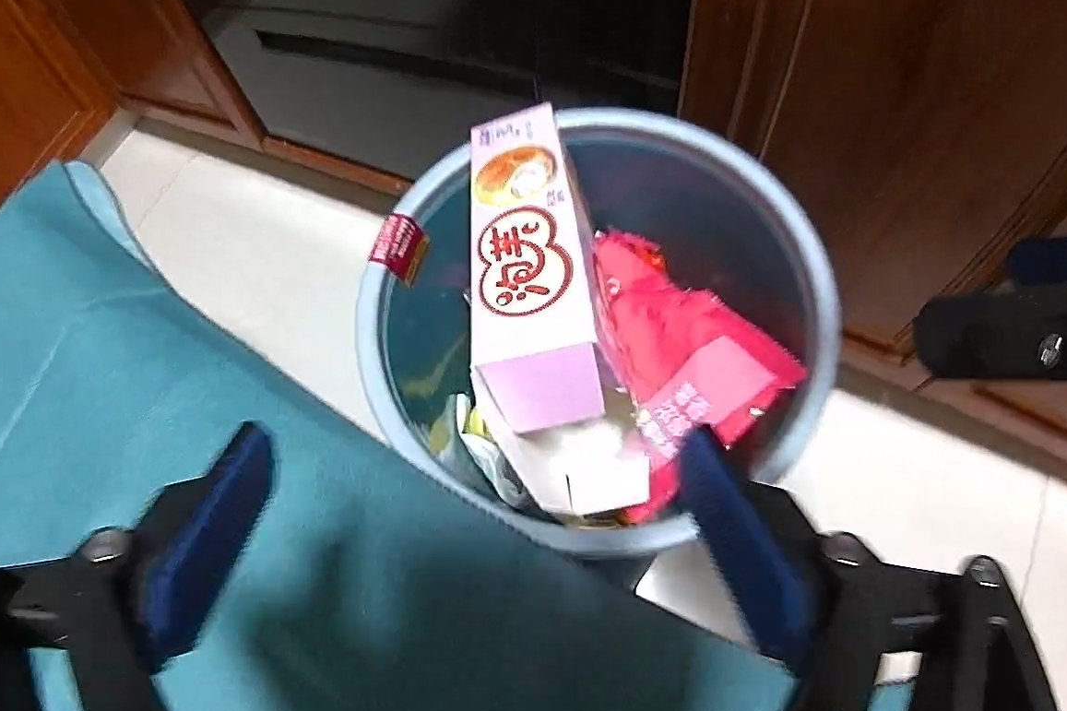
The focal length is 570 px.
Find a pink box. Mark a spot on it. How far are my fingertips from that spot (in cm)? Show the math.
Where the fingertips would meet: pixel (471, 430), depth ≈ 13.1 cm
Pink box: pixel (532, 321), depth ≈ 20.4 cm
Forward = object depth − fingertip depth = 20.4 − 13.1 = 7.3 cm
Right of the fingertips ≈ 2.2 cm
Down from the fingertips ≈ -2.1 cm
Total distance = √(forward² + right² + down²) = √(7.3² + 2.2² + (-2.1)²) = 7.9 cm
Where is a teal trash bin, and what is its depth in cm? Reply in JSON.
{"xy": [665, 180], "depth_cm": 32.0}
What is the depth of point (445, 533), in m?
0.179
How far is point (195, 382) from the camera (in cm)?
21.1
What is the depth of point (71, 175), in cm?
35.0
